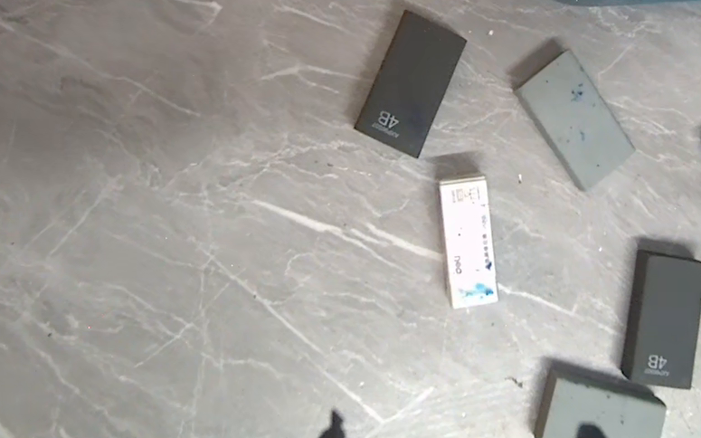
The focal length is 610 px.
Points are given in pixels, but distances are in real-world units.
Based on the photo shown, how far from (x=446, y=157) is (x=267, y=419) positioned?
10.7 centimetres

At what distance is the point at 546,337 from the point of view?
0.229 m

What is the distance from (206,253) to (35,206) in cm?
5.8

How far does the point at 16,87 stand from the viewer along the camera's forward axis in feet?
0.746

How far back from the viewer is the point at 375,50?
0.721 ft

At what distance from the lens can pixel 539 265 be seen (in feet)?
0.742

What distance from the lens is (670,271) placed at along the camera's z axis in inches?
8.44

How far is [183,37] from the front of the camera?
0.223m

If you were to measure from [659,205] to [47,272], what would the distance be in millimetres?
220

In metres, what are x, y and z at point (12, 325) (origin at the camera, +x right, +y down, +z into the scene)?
(-0.109, 0.030, 0.237)

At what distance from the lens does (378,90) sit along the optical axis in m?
0.212

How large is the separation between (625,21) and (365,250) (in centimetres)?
12.9

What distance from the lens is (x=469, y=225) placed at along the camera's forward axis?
21.3cm

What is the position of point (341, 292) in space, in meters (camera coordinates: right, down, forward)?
(-0.001, 0.023, 0.230)

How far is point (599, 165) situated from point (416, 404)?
0.105 m

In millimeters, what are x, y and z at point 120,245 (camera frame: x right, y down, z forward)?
(-76, 6, 232)

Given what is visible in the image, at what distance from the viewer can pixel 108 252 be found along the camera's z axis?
0.232m

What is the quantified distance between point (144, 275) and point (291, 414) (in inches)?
2.69
